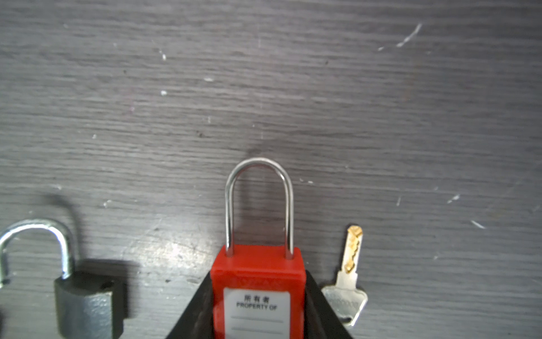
Between the silver key @ (347, 299) and the red padlock @ (258, 277), which would min() with key set to pixel x return, the red padlock @ (258, 277) or the silver key @ (347, 299)?

the red padlock

To bring the black padlock @ (89, 295) and the gripper together by moving only the black padlock @ (89, 295), which way should it go in the camera view: right or left?

right

Pushing the black padlock @ (89, 295) in a straight line until it touches the red padlock @ (258, 277): which way does the black padlock @ (89, 295) travel in the camera's view, left or right?

right

To place a caption next to the silver key @ (347, 299) inside the gap between the silver key @ (347, 299) and the gripper, should it sit to the right or left of the silver key @ (347, 299)?

left

